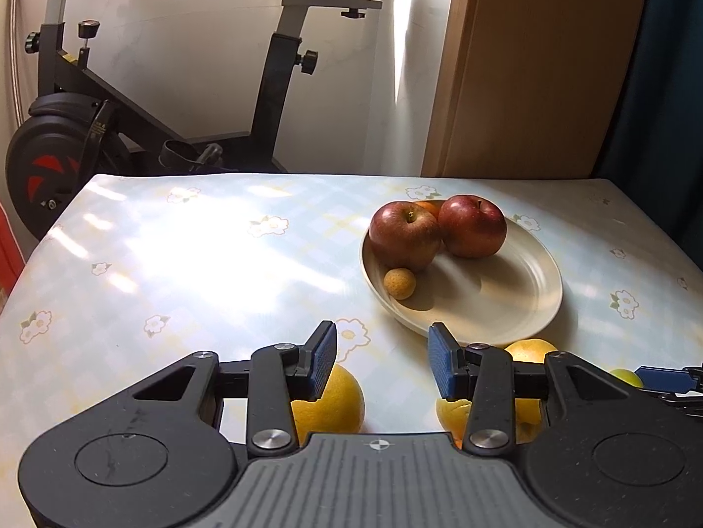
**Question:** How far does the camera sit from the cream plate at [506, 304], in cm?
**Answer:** 33.3

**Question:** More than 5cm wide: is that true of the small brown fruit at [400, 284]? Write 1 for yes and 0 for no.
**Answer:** 0

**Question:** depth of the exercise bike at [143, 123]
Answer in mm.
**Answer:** 686

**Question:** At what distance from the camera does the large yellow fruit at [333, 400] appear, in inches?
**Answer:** 7.7

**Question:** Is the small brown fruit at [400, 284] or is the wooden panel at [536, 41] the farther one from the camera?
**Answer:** wooden panel

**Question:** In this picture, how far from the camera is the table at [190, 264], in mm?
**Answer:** 335

